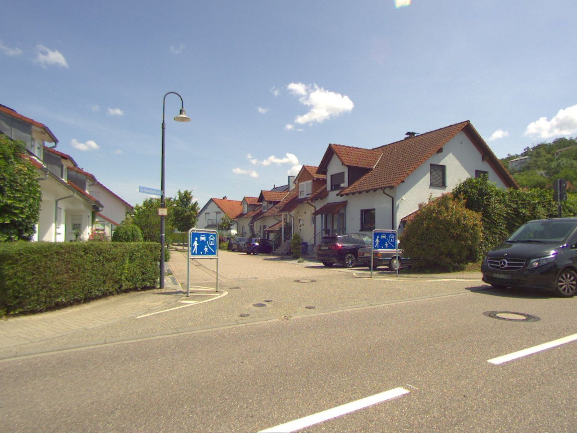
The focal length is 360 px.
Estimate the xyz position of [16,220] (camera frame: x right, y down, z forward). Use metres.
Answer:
(-5.34, 0.07, 6.83)

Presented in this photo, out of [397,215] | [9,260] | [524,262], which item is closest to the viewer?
[9,260]

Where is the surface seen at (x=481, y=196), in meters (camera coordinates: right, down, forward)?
(7.88, -0.76, 14.70)

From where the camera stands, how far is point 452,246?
1361cm

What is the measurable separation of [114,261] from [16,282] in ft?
6.99

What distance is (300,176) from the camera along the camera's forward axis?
32368 mm

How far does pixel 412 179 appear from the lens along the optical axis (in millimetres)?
20984

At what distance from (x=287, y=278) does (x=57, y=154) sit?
14322 millimetres

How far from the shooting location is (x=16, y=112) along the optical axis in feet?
41.0

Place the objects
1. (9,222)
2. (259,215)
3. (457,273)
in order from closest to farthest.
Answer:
1. (9,222)
2. (457,273)
3. (259,215)

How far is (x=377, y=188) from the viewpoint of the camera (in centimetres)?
2152

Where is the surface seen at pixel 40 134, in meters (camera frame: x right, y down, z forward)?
(-10.11, -3.20, 14.25)

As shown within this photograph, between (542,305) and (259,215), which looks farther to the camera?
(259,215)

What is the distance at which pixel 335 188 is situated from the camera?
2524 centimetres

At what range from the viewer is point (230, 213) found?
196 feet

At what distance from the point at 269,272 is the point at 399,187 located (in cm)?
1023

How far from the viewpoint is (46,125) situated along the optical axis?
1308cm

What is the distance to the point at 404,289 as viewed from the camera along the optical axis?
8.95 meters

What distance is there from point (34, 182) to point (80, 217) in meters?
19.9

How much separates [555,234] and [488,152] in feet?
51.6

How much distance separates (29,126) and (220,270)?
8.90 metres

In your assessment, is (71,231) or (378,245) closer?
(378,245)

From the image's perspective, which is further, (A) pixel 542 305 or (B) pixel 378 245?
(B) pixel 378 245
